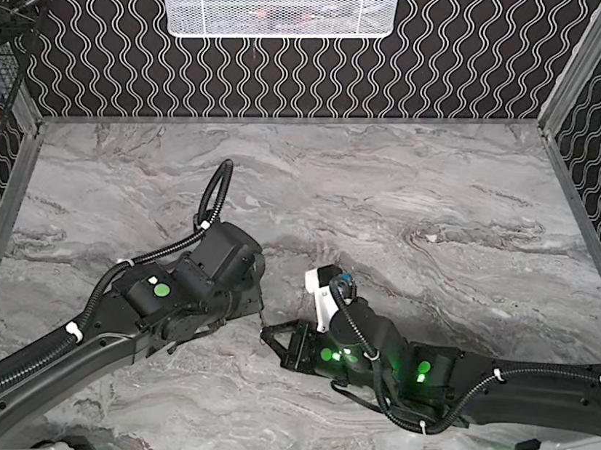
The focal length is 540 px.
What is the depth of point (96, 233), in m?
1.043
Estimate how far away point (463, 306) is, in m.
0.947
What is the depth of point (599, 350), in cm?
90.2
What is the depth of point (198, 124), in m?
1.218
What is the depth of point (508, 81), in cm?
117.6
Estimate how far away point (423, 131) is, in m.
1.212
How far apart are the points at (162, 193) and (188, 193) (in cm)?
5.3
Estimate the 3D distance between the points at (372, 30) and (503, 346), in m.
0.573
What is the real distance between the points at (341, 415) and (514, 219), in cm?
52.1
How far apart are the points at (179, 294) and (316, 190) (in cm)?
58.8
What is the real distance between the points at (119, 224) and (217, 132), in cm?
29.6
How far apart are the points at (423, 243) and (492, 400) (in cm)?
50.3
